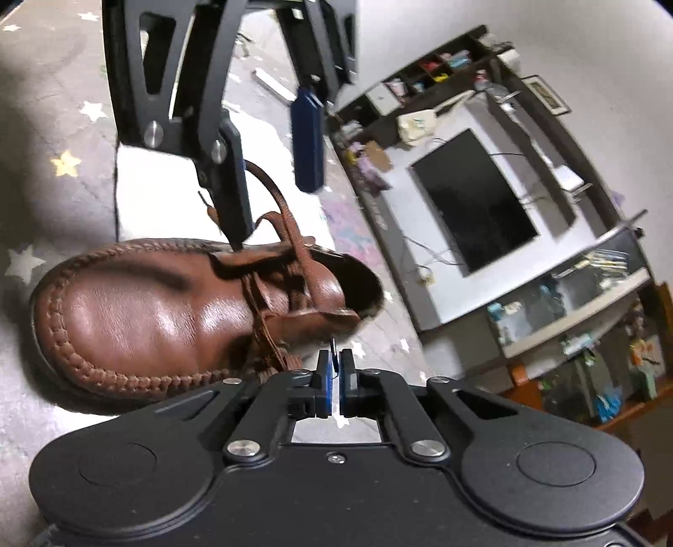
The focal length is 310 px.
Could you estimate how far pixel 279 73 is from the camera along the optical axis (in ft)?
2.17

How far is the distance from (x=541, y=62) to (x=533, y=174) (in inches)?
41.72

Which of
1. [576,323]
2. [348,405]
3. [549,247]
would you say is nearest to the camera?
[348,405]

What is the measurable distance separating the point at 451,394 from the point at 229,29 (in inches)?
5.06

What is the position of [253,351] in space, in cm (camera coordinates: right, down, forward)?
(-4.0, 3.4, 14.4)

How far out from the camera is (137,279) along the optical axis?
0.394 feet

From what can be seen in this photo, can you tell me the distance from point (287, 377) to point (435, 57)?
2875 millimetres

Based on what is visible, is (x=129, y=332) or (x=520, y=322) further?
(x=520, y=322)

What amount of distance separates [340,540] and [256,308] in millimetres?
128

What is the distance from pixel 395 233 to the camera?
7.588 ft

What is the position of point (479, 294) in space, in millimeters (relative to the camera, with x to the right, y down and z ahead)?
(1048, 109, 2140)

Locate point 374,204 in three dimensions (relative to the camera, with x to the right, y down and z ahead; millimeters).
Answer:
(285, -551, 2266)

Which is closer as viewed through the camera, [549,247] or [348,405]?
[348,405]

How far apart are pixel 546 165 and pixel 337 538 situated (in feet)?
7.77

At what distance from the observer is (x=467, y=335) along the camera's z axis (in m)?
2.08

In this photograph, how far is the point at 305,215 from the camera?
1.333 feet

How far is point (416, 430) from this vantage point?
63 millimetres

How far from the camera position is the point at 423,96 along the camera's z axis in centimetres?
214.6

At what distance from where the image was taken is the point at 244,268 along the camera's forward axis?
16.0cm

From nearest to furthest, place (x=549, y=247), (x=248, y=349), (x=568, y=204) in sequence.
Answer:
(x=248, y=349) → (x=568, y=204) → (x=549, y=247)

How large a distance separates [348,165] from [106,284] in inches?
91.08

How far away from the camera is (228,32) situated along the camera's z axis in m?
0.07

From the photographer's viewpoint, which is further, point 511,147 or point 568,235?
point 511,147
